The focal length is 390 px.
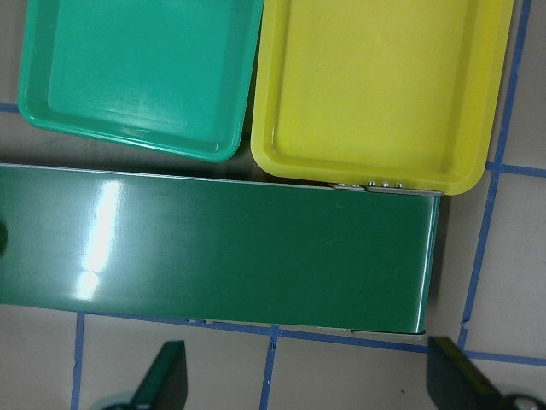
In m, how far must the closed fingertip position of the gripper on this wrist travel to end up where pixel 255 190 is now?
0.258

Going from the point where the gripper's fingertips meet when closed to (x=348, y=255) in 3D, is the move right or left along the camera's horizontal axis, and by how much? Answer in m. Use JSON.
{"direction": "right", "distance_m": 0.063}

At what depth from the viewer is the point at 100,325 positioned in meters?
0.498

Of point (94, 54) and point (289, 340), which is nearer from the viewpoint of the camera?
point (94, 54)

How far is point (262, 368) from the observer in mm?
505

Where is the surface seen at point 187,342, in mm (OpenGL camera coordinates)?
(-115, -177, -501)

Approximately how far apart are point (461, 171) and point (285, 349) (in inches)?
11.98

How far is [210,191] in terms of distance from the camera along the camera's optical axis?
0.405 metres

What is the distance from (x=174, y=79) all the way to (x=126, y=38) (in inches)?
2.76

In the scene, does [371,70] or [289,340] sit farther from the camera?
[289,340]

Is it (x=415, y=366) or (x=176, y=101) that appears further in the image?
(x=415, y=366)

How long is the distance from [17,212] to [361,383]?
45.0 centimetres

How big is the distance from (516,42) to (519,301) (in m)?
0.312

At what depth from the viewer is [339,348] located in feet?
1.645

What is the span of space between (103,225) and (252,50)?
9.61 inches

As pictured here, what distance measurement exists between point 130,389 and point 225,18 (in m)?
0.475

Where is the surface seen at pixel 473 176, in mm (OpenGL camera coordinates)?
(219, 29, -442)

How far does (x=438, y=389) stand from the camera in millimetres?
137

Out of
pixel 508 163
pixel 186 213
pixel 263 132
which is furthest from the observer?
pixel 508 163

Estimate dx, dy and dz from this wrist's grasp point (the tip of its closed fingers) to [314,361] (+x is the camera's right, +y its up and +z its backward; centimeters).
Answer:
(3.5, -14.4, -34.4)

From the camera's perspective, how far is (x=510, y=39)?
44.9cm

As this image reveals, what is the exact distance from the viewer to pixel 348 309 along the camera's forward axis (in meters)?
0.421

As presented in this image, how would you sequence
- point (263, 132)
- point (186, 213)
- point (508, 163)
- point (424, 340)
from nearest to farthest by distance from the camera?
point (186, 213)
point (263, 132)
point (508, 163)
point (424, 340)

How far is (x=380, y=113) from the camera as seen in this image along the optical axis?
46.1 centimetres

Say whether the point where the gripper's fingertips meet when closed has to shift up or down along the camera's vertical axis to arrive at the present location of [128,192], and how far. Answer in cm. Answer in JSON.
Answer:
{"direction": "up", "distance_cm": 7.0}

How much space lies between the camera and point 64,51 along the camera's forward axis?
1.480ft

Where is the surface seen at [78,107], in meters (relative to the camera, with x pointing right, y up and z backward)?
(-0.234, 0.111, -0.460)
